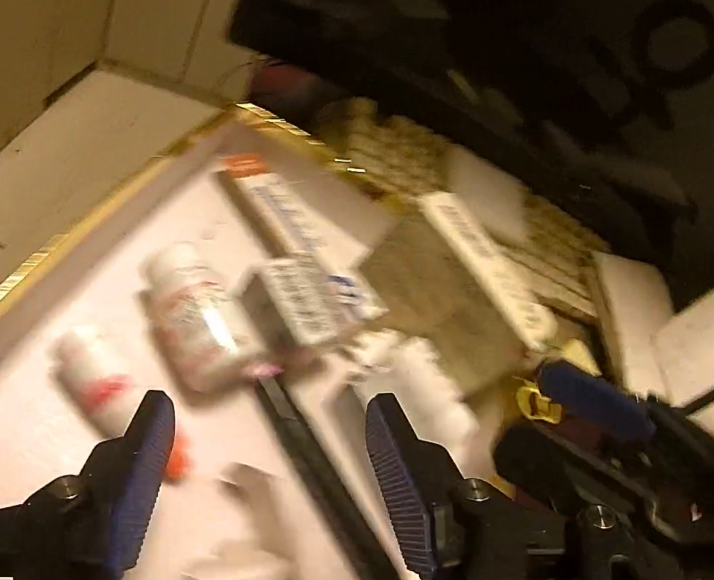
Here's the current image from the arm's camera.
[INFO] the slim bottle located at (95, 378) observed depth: 14.2 centimetres.
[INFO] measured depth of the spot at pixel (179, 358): 16.0 centimetres.
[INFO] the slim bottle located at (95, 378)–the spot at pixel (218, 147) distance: 16.3 centimetres.
